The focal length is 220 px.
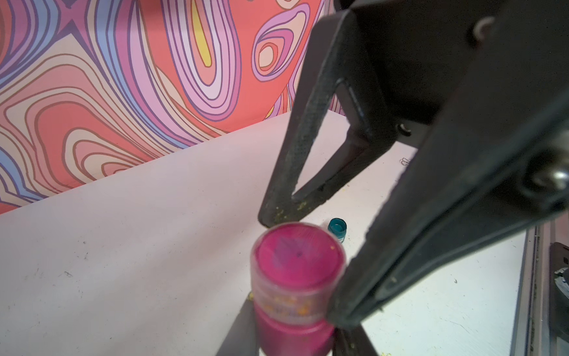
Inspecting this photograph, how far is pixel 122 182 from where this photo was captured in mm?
487

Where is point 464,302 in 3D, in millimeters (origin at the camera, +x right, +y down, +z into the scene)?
(269, 173, 314)

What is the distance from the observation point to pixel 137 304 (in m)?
0.302

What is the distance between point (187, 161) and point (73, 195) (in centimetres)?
21.8

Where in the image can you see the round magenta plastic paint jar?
(293, 340)

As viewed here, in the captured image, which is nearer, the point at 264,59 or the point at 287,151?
the point at 287,151

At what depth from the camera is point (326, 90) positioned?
3.64 inches

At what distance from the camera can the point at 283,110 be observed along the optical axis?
820mm

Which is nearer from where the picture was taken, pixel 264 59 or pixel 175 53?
pixel 175 53

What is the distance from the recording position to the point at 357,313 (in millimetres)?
68

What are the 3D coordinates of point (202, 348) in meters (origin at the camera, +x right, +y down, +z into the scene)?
(-0.099, 0.192, 0.267)

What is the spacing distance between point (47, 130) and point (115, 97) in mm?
124

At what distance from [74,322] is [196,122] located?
1.479ft

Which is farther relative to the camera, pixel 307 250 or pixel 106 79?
pixel 106 79

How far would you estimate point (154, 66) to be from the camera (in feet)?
1.615

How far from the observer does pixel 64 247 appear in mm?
366

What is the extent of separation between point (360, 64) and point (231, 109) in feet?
2.039

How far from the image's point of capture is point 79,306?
299 mm
